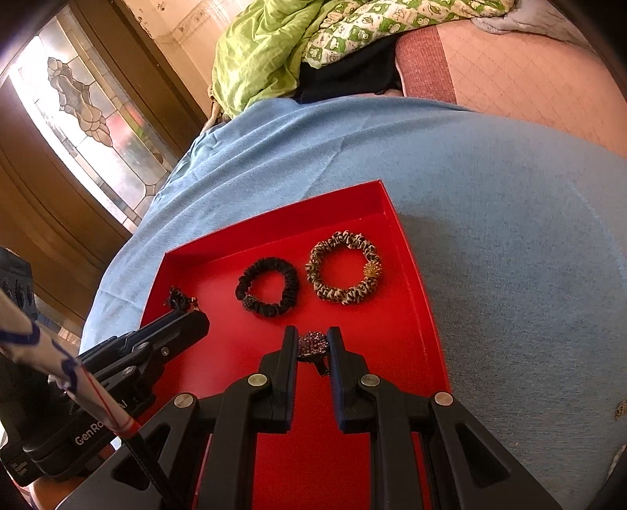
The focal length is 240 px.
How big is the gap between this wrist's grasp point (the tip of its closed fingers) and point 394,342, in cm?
5.2

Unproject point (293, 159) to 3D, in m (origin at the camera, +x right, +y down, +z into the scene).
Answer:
(-0.022, -0.152, 0.306)

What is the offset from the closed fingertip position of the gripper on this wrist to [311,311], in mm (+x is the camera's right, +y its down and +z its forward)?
(0, -7, 41)

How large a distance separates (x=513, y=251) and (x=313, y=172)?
0.237 metres

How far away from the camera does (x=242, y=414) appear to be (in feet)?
0.199

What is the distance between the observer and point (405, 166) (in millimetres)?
230

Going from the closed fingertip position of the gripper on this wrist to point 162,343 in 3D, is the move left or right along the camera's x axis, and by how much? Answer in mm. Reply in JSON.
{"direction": "left", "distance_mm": 83}

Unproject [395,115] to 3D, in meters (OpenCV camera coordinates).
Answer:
(0.137, -0.246, 0.307)

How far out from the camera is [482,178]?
182 millimetres

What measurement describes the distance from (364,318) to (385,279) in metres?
0.032

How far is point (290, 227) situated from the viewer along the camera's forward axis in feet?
0.702

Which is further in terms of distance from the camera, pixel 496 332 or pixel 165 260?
pixel 165 260

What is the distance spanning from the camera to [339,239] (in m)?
0.188

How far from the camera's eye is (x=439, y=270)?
0.155m

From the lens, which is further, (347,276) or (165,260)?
(165,260)

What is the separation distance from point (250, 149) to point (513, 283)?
0.395 m

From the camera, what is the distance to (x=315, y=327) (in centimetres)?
16.2

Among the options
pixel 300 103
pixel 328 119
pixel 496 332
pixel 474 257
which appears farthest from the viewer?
pixel 300 103

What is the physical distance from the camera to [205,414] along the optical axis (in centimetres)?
6.3

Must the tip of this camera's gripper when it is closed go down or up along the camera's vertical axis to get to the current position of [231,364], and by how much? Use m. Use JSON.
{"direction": "down", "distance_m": 0.035}

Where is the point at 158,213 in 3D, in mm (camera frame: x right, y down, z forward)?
(-274, -105, 367)

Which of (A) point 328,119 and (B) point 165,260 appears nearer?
(B) point 165,260

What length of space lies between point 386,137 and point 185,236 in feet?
1.013

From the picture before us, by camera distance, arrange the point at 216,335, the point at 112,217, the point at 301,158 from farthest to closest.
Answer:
the point at 112,217 → the point at 301,158 → the point at 216,335

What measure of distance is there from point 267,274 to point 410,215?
13.3 centimetres

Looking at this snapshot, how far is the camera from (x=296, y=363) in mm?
93

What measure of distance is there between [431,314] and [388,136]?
269 millimetres
